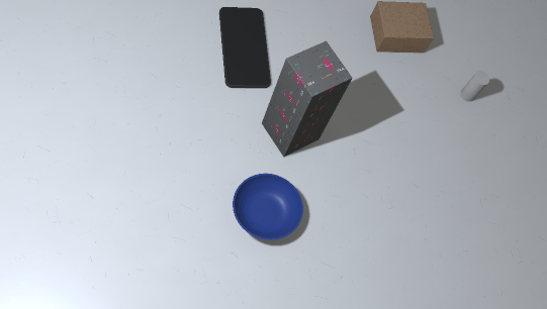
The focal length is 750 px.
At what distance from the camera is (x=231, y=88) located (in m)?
1.250

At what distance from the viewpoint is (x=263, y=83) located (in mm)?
1256

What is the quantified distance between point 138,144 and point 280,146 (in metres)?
0.224

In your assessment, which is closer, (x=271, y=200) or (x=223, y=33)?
(x=271, y=200)

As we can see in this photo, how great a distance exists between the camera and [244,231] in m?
1.146

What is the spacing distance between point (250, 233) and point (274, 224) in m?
0.056

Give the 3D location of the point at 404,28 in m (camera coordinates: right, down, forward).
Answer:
(0.230, -0.220, 1.313)

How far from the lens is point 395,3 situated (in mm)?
1334

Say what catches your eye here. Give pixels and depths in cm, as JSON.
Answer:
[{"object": "box", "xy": [400, 26], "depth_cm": 131.3}, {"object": "cylinder", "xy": [474, 86], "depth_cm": 129.0}, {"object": "phone", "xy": [244, 47], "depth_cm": 127.9}]

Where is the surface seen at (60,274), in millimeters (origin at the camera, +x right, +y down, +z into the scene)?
(-301, 169, 1067)

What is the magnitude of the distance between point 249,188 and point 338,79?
0.229m

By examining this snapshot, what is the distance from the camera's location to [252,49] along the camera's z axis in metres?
1.281

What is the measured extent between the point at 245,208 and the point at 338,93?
230mm

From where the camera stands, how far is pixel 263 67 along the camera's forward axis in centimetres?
127.0

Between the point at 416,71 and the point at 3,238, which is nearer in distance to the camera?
the point at 3,238

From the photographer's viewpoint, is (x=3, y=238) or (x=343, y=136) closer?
(x=3, y=238)

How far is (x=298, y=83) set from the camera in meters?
1.055

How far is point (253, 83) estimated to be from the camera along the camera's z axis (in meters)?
1.253
